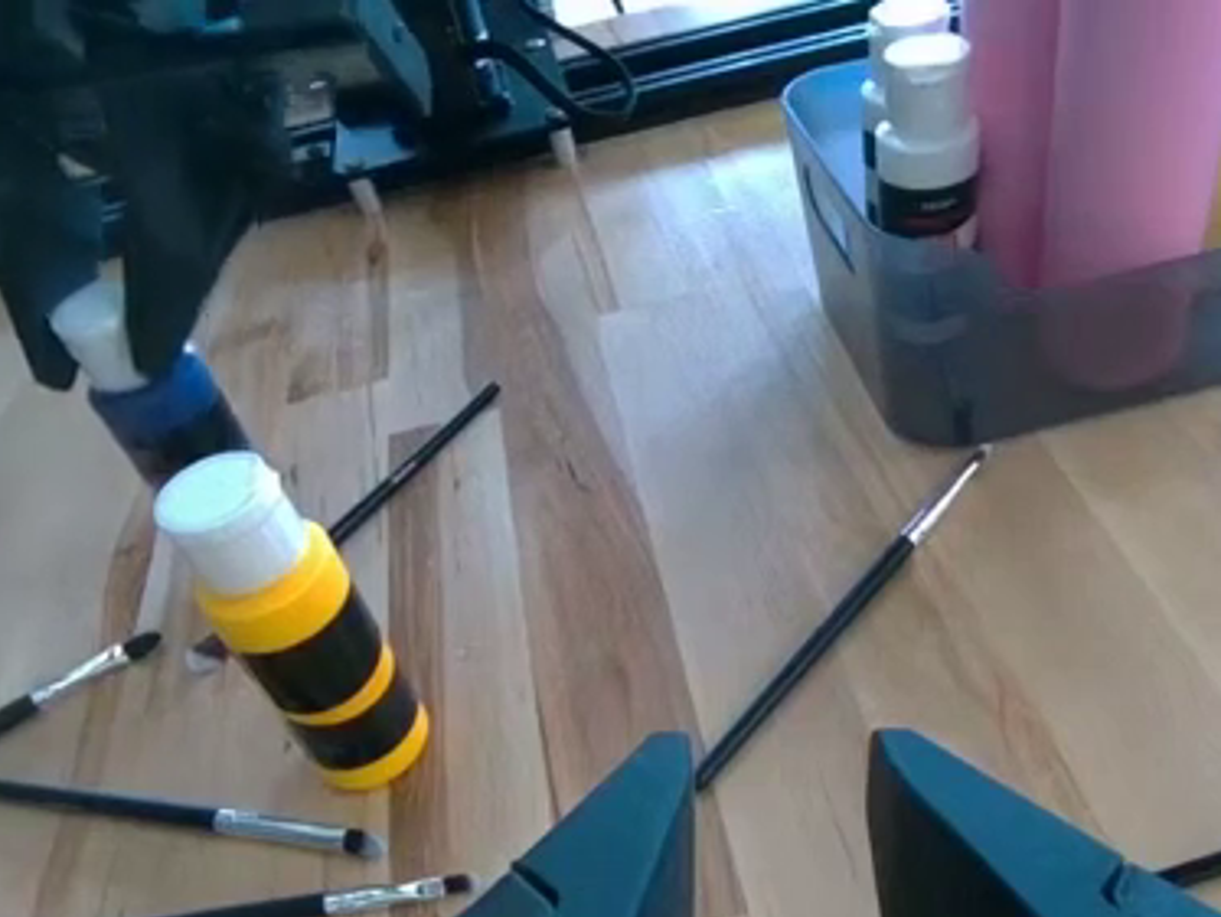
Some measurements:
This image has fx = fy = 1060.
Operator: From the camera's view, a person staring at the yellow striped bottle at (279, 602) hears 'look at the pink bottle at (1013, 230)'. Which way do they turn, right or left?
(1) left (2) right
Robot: 2
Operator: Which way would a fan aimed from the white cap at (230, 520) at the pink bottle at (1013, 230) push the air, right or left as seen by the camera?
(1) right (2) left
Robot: 1
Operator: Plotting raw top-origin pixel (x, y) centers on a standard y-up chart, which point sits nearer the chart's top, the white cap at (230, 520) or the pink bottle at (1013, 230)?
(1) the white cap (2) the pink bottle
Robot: 1
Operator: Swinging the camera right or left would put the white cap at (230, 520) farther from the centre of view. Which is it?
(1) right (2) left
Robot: 1
